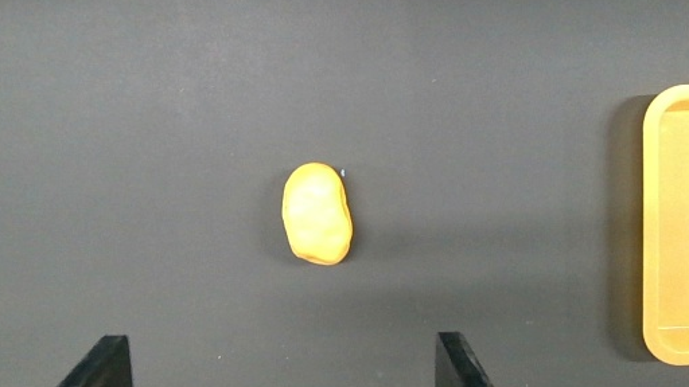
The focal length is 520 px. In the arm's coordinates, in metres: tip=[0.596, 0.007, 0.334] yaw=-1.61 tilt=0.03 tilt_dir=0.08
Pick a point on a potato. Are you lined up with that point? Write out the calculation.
Potato: pixel (318, 222)
Spot straight below the gripper: (307, 223)
Error right in the image ~ 0.009 m
Error up in the image ~ 0.001 m
Image right, in the arm's axes = (cos(yaw), sin(yaw)) = (cos(-1.61), sin(-1.61)) = (-0.039, -0.999)
Image up, in the arm's axes = (-sin(yaw), cos(yaw)) = (0.999, -0.039)
Move = error right * image right + error up * image up = 0.009 * (-0.039, -0.999) + 0.001 * (0.999, -0.039) = (0.001, -0.009) m
New position = tip + move = (0.596, 0.007) + (0.001, -0.009) = (0.597, -0.002) m
Distance to move = sqrt(0.001**2 + (-0.009)**2) = 0.009 m
Lined up (within 0.02 m)? 0.009 < 0.02, so yes
